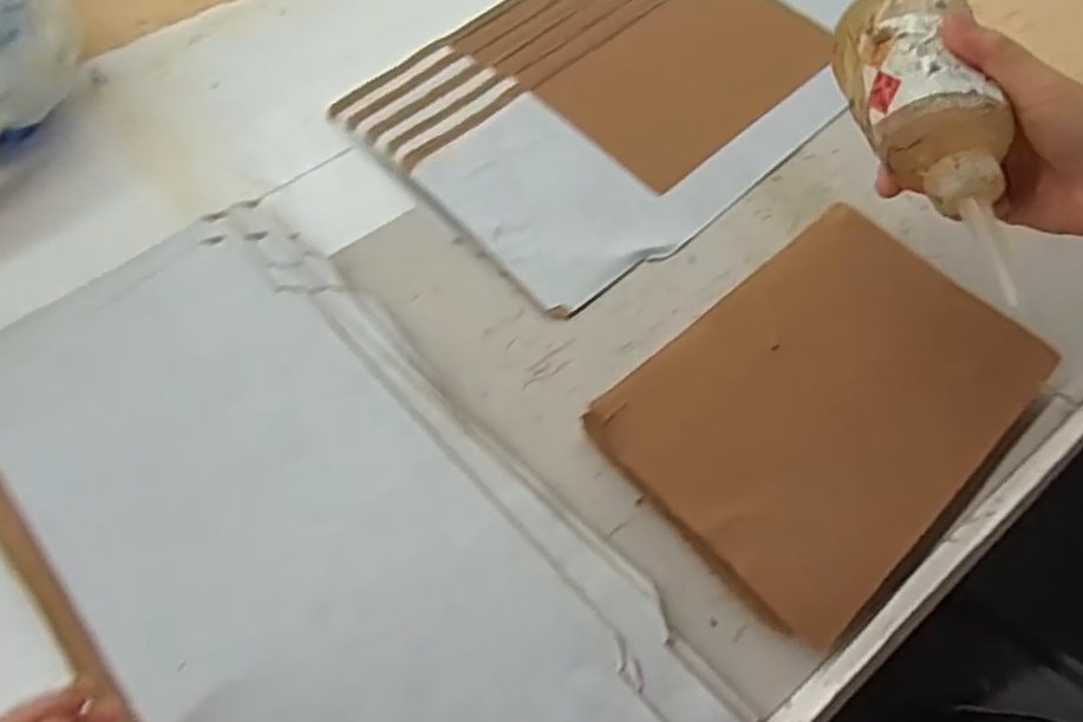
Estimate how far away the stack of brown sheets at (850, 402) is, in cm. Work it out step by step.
Opposite edges: (941, 272), (694, 550)
Actual size ≈ 20.0 cm
Size in pixels = √((941 − 694)² + (550 − 272)²) = 372 px
Focal length ≈ 740 px
Distance = focal length × actual size ÷ size in pixels = 740 × 20.0 ÷ 372 = 39.8 cm
